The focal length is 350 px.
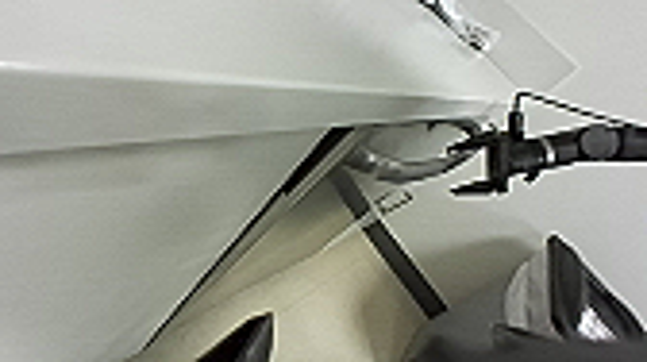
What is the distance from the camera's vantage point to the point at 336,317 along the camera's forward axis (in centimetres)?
125.3

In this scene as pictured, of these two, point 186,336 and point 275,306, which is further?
point 275,306

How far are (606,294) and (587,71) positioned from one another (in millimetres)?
689

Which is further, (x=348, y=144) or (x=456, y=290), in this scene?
(x=456, y=290)

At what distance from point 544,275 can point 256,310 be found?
845 millimetres

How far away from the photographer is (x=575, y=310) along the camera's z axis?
796mm

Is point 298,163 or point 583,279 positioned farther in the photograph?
point 583,279

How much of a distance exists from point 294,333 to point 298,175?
2.853 feet

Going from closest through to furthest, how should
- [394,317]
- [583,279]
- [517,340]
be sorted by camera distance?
[517,340] < [583,279] < [394,317]

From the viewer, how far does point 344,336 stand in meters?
1.22

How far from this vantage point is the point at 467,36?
106.1 centimetres

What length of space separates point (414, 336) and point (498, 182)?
3.218 ft

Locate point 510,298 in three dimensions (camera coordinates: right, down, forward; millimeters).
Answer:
(531, 333, 992)

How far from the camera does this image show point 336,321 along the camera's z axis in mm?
1240

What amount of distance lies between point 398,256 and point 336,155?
126.0 cm

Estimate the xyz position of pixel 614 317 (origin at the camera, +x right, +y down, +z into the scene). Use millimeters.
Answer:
(833, 391, 999)

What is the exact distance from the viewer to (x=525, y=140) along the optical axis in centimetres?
65.6

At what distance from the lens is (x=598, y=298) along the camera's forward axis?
3.440ft

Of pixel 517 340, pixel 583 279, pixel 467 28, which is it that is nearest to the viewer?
pixel 517 340

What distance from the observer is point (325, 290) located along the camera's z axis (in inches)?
51.21

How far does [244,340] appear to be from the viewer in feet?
0.32

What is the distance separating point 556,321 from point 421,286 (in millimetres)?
740

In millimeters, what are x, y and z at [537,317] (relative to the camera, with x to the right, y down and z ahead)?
(521, 333, 850)
